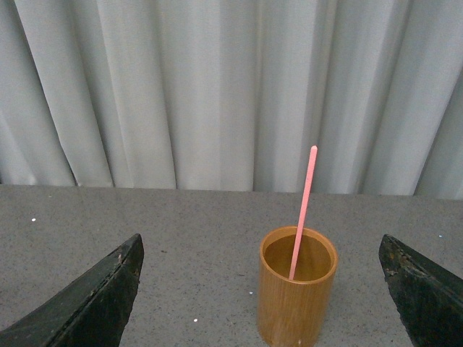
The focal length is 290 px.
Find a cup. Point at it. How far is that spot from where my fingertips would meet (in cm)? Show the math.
Where the fingertips would meet: pixel (254, 241), depth ≈ 10.0 cm
Cup: pixel (291, 306), depth ≈ 28.8 cm
Ahead = object depth - fingertip depth = 28.8 - 10.0 = 18.8 cm
Right of the fingertips ≈ 5.2 cm
Down from the fingertips ≈ 10.8 cm
Total distance = √(ahead² + right² + down²) = √(18.8² + 5.2² + 10.8²) = 22.3 cm
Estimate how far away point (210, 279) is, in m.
0.43
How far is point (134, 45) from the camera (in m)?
0.47
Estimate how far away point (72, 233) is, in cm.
51.6
